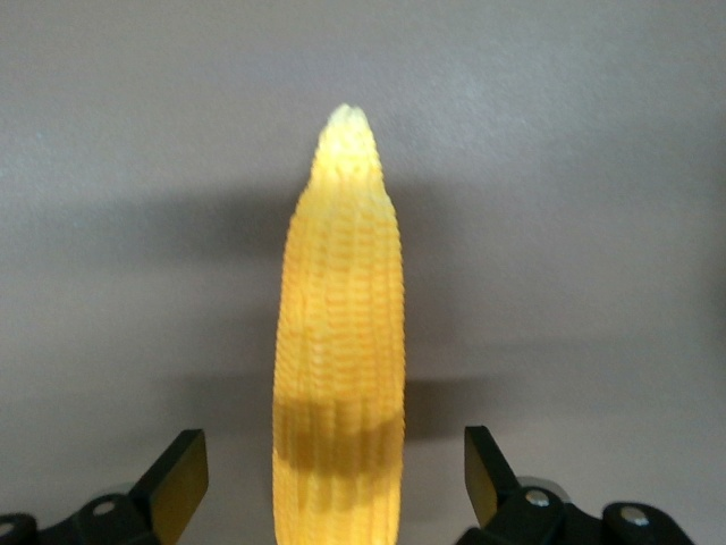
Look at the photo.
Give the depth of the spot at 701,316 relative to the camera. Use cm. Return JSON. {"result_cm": 17.1}
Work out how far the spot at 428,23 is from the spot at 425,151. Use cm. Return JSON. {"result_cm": 4.2}
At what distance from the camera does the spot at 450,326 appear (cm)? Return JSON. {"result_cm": 17.6}
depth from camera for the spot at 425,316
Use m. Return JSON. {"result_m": 0.175}
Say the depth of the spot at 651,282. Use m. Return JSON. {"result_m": 0.169}
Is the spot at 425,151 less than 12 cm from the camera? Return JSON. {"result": false}
